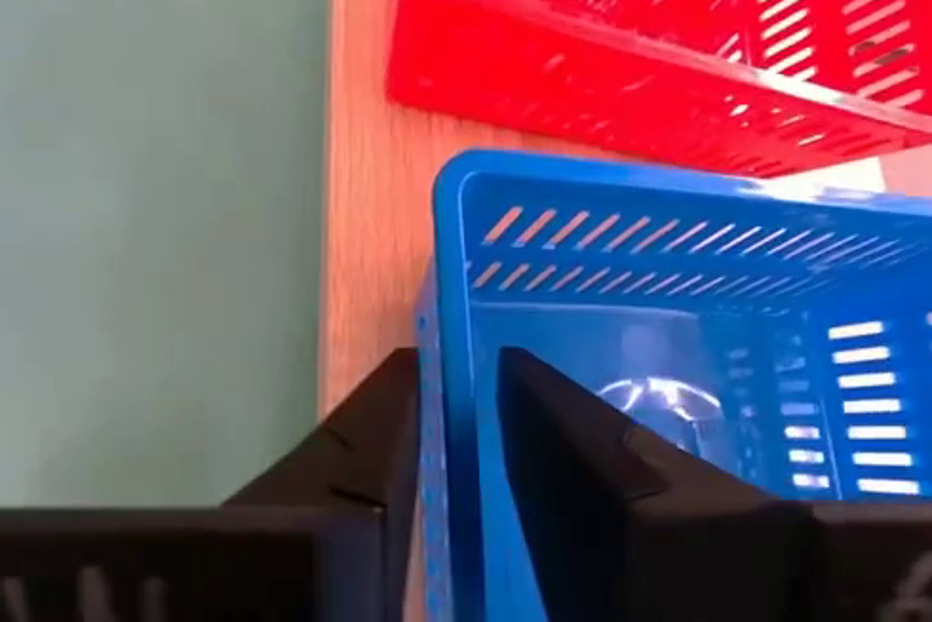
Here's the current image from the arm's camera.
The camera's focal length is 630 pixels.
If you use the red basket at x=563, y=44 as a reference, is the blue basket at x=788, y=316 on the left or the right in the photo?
right
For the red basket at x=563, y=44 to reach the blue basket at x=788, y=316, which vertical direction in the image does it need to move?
down
